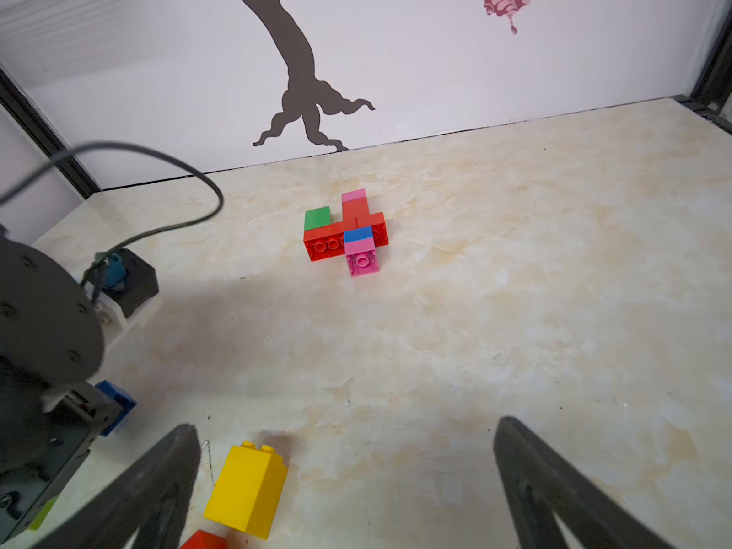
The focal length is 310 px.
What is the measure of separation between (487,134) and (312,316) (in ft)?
1.29

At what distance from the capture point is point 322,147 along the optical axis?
0.60 meters

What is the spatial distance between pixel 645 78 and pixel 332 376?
2.053 ft

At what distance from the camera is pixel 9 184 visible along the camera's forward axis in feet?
1.87

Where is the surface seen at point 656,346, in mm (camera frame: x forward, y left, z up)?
(239, -209, -48)

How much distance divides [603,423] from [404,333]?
5.70 inches

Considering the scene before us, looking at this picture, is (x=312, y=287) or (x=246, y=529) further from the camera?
(x=312, y=287)

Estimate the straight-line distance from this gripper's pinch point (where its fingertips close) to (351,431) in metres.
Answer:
0.15

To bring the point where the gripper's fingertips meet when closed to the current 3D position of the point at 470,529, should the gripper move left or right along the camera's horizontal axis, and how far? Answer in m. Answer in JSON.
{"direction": "right", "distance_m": 0.066}

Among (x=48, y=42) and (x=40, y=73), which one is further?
(x=40, y=73)

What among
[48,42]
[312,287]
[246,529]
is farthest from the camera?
[48,42]

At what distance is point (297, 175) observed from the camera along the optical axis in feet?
1.75

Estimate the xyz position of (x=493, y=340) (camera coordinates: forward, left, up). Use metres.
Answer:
(0.264, -0.105, -0.050)

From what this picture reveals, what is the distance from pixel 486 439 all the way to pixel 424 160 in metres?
0.38

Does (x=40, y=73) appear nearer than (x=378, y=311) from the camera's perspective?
No

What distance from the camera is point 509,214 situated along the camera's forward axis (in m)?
0.36

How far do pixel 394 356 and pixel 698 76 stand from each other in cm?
60.8

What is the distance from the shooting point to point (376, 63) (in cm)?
50.6

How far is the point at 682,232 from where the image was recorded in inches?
11.83

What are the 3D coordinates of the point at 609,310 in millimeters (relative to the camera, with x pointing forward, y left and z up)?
(263, -196, -27)

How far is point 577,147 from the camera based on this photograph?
1.390 feet

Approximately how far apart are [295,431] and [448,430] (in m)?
0.12

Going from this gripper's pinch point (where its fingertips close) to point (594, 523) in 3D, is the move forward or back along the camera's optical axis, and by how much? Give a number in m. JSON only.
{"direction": "back", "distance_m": 0.033}

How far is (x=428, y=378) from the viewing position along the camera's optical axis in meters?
0.25

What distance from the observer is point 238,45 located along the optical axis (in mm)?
500

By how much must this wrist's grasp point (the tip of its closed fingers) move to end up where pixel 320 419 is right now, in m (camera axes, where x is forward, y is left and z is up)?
(0.149, 0.031, -0.059)

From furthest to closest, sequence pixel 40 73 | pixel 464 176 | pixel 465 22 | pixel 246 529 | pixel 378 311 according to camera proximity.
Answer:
pixel 40 73 > pixel 465 22 > pixel 464 176 > pixel 378 311 > pixel 246 529
